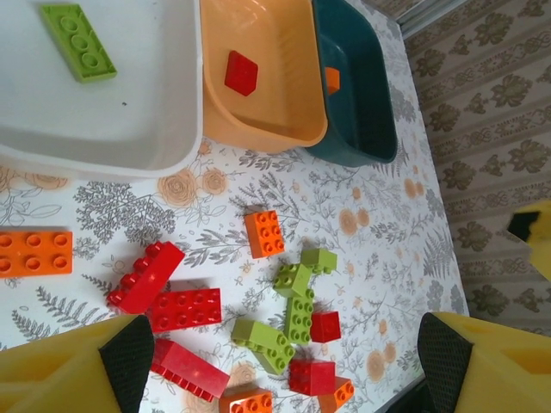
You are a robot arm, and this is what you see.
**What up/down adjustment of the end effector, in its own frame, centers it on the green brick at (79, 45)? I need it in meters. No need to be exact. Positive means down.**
-0.07

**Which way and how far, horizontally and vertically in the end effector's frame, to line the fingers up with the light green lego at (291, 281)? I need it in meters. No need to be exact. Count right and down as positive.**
0.01, 0.16

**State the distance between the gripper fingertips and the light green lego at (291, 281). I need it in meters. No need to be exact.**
0.27

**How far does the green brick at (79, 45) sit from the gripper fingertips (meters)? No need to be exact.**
0.31

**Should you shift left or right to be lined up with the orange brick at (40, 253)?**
left

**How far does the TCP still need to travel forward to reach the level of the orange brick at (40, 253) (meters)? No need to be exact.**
0.13

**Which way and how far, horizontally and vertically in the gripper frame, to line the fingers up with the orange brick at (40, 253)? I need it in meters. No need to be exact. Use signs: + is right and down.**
-0.17, 0.06

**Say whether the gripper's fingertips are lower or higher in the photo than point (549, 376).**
higher

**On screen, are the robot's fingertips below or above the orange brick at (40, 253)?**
below

